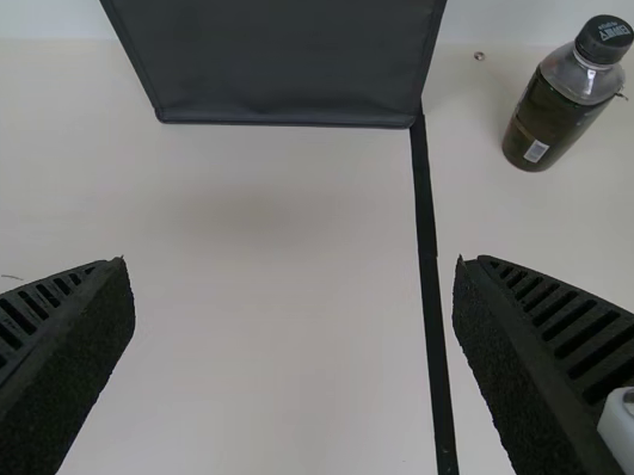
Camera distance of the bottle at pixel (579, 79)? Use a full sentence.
In camera coordinates, the bottle at pixel (579, 79) has a depth of 15.7 inches.
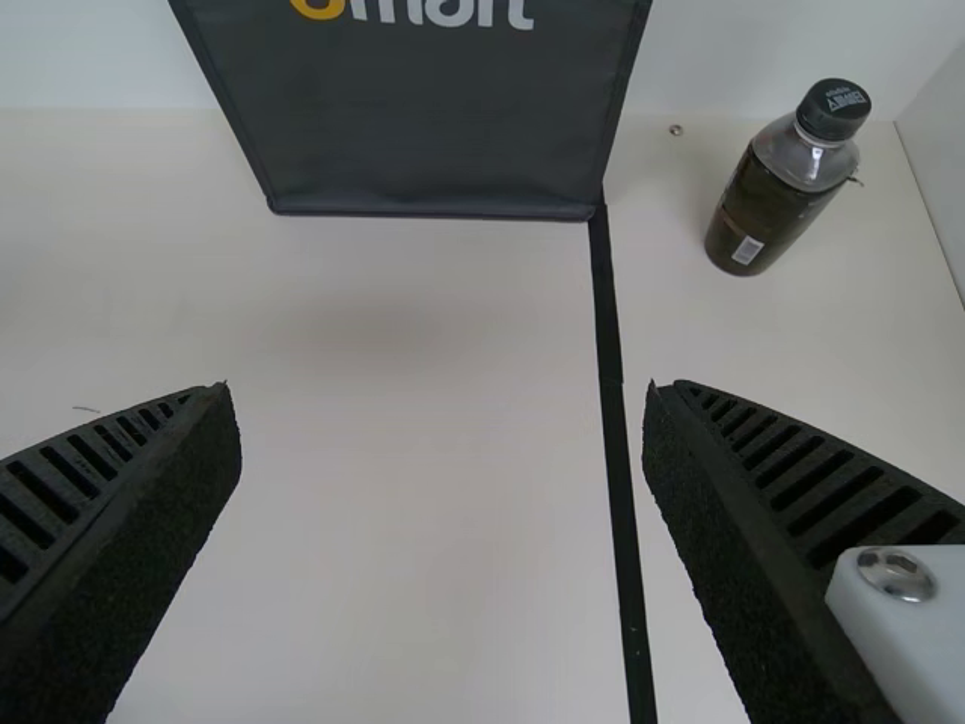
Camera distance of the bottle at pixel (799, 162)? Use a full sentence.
In camera coordinates, the bottle at pixel (799, 162) has a depth of 15.8 inches.
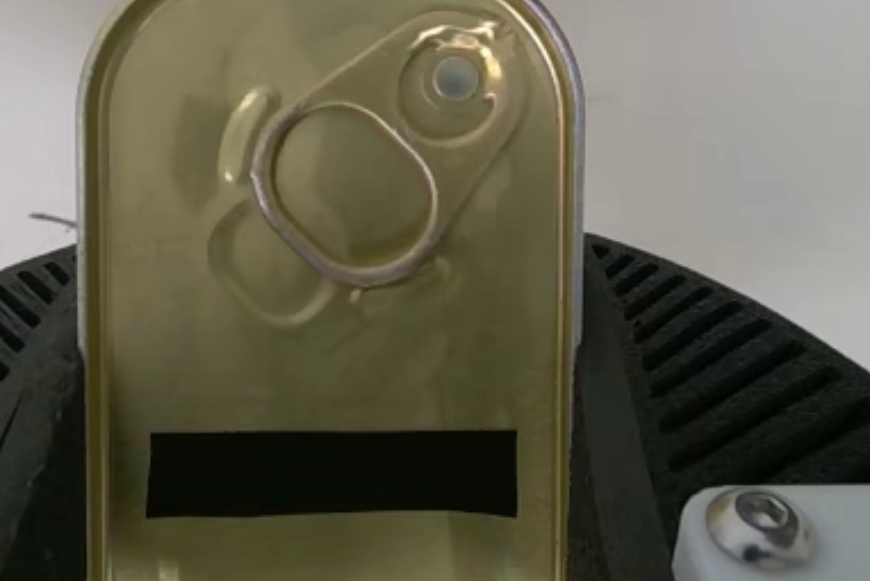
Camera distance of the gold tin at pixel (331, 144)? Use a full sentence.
In camera coordinates, the gold tin at pixel (331, 144) has a depth of 3.8 inches.
